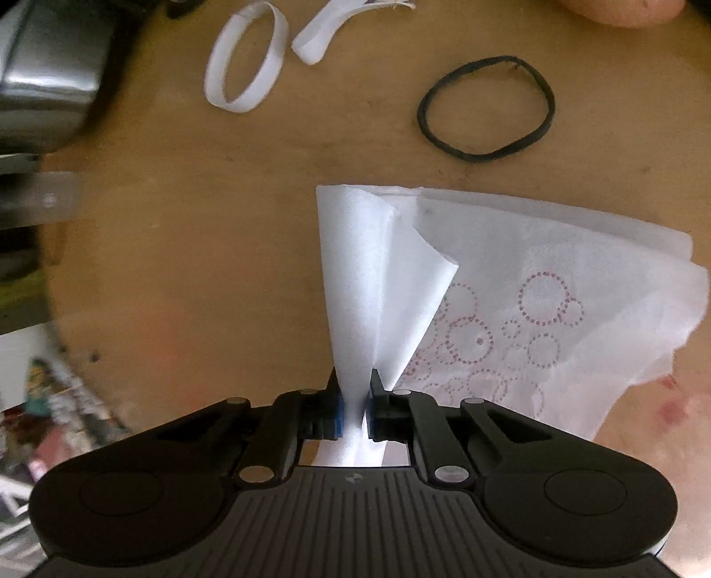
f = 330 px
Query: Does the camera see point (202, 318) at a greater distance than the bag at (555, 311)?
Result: Yep
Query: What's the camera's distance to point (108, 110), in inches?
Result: ~9.7 inches
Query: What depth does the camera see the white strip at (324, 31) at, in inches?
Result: ~5.1 inches
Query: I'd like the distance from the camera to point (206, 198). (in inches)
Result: ~7.5 inches
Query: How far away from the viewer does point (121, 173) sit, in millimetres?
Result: ~241 millimetres
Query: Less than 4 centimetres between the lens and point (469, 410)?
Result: Nope
